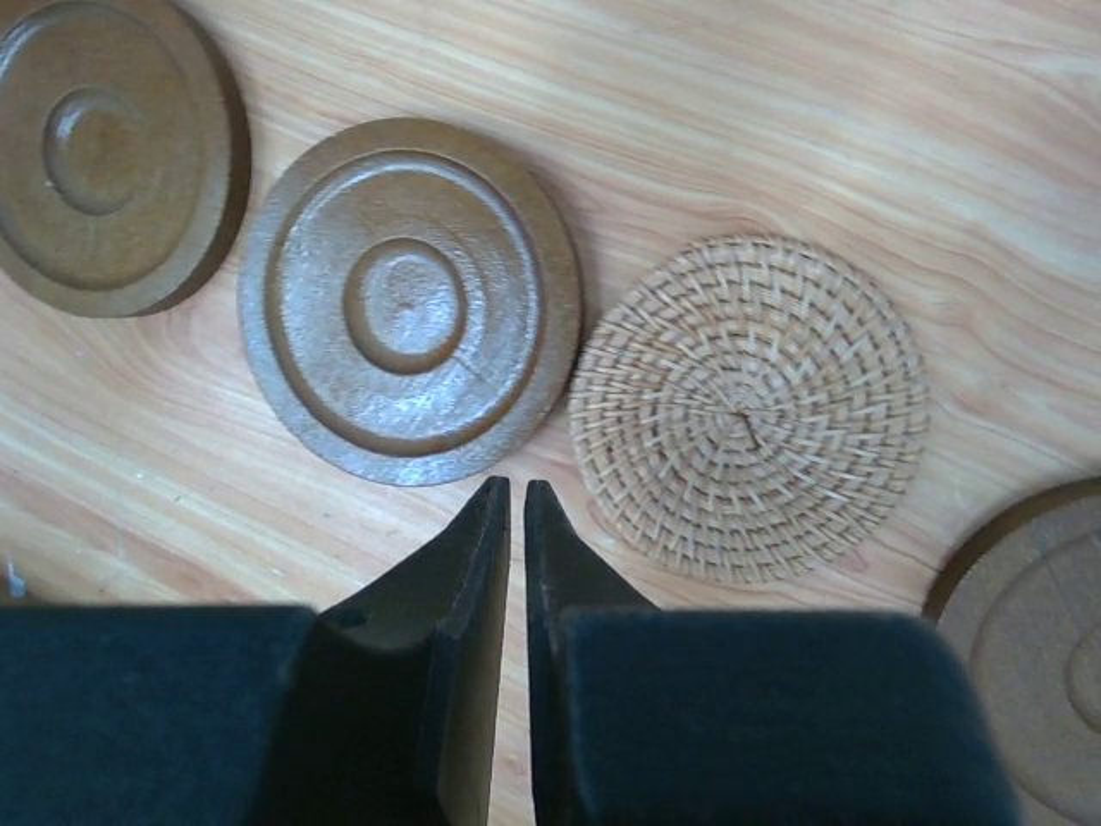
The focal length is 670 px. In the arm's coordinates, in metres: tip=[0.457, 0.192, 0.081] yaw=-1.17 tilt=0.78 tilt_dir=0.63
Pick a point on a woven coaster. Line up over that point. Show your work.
Woven coaster: pixel (747, 405)
Spot straight below the gripper: (565, 450)
Gap right in the image ≈ 0.054 m
Gap up in the image ≈ 0.016 m
Image right, in the arm's axes = (cos(yaw), sin(yaw)) = (cos(-1.17), sin(-1.17)) = (0.390, -0.921)
Image up, in the arm's axes = (-sin(yaw), cos(yaw)) = (0.921, 0.390)
Move = gap right * image right + gap up * image up = 0.054 * (0.390, -0.921) + 0.016 * (0.921, 0.390) = (0.036, -0.043) m
New position = tip + move = (0.457, 0.192) + (0.036, -0.043) = (0.493, 0.149) m
Distance to move = sqrt(0.036^2 + (-0.043)^2) = 0.056 m
Lined up already (within 0.02 m)? 0.056 >= 0.02, so no
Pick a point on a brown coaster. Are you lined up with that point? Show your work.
Brown coaster: pixel (410, 298)
Spot straight below the gripper: (565, 450)
Gap right in the image ≈ -0.047 m
Gap up in the image ≈ 0.046 m
Image right, in the arm's axes = (cos(yaw), sin(yaw)) = (cos(-1.17), sin(-1.17)) = (0.390, -0.921)
Image up, in the arm's axes = (-sin(yaw), cos(yaw)) = (0.921, 0.390)
Move = gap right * image right + gap up * image up = -0.047 * (0.390, -0.921) + 0.046 * (0.921, 0.390) = (0.024, 0.061) m
New position = tip + move = (0.457, 0.192) + (0.024, 0.061) = (0.481, 0.253) m
Distance to move = sqrt(0.024^2 + 0.061^2) = 0.066 m
Lined up (within 0.02 m)? 0.066 >= 0.02, so no
